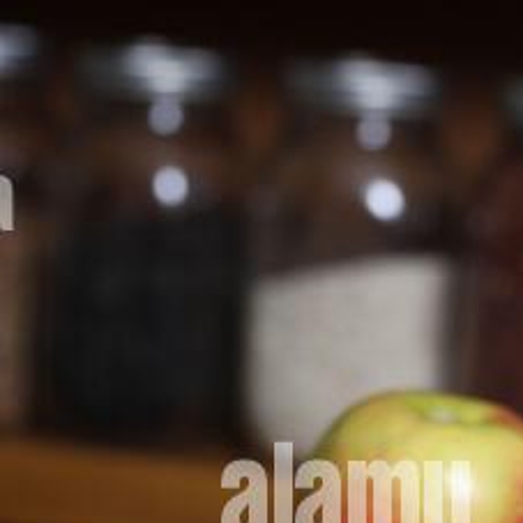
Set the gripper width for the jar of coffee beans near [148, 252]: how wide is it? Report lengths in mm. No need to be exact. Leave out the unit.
69

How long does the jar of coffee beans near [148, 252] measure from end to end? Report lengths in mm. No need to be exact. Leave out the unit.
151

